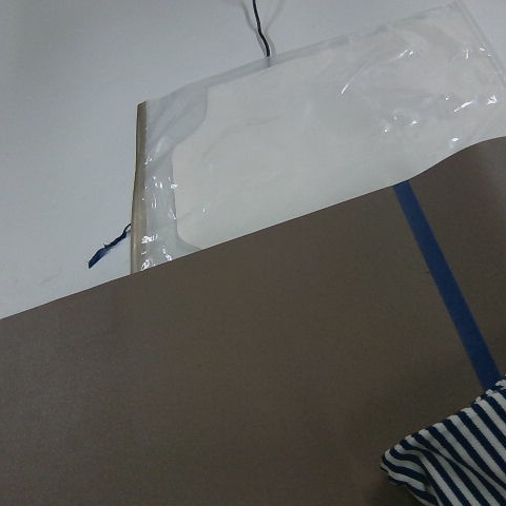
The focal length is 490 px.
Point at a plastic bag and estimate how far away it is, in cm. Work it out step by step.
Location: (292, 134)
Opposite edges: (135, 187), (496, 64)
Apparent size = sqrt((496 - 135)^2 + (187 - 64)^2) = 381 px
True size: about 37.8 cm
Distance from the camera = focal length * true size / apparent size = 490 * 37.8 / 381 = 48.6 cm
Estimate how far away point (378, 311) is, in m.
0.266
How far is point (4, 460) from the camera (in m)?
0.280
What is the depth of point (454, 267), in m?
0.267
